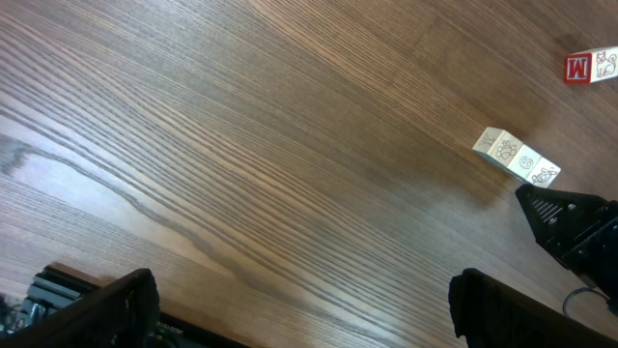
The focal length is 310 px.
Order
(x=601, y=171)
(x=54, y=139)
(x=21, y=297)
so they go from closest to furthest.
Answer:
1. (x=54, y=139)
2. (x=21, y=297)
3. (x=601, y=171)

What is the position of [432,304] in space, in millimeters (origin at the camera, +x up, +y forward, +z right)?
(-171, 414, 163)

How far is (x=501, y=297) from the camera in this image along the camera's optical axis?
7.6 cm

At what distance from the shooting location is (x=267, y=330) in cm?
40.0

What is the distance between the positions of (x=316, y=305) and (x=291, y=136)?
0.218m

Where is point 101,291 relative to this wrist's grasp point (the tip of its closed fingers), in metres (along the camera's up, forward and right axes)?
(0.006, -0.020, -0.049)

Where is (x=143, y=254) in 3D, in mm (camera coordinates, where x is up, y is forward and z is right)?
(-91, 357, -190)

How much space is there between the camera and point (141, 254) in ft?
1.170

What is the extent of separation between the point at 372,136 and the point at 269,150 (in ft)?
0.371

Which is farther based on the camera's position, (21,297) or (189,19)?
(21,297)

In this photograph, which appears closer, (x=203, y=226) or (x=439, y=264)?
(x=203, y=226)

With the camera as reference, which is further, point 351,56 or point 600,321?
point 600,321

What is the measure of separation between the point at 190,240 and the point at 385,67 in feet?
0.943

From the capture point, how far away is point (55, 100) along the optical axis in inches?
12.03

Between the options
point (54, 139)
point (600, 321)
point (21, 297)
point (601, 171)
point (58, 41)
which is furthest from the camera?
point (600, 321)

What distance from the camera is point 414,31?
32.1 centimetres

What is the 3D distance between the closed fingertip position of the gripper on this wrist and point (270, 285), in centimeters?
30.9

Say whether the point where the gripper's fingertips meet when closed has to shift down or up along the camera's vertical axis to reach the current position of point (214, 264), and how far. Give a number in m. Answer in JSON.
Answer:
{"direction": "down", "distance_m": 0.071}

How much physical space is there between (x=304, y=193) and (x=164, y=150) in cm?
15.7

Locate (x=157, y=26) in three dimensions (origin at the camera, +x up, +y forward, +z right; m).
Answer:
(0.142, 0.297, -0.145)

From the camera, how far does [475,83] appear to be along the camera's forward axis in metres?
0.341

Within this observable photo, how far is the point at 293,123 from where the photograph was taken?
334 mm

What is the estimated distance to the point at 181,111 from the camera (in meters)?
0.320

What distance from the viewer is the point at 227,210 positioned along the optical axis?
353mm

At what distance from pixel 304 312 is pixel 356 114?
254mm

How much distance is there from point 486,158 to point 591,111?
14.0 centimetres

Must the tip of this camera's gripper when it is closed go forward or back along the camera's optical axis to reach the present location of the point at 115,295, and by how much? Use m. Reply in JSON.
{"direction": "back", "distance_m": 0.019}
